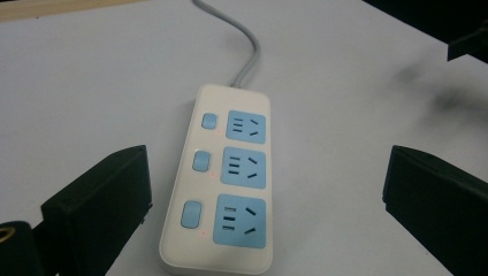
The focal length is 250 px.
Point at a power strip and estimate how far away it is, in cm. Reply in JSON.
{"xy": [225, 177], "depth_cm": 18.6}
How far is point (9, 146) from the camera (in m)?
0.200
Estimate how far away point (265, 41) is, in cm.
37.4
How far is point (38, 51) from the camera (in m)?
0.272
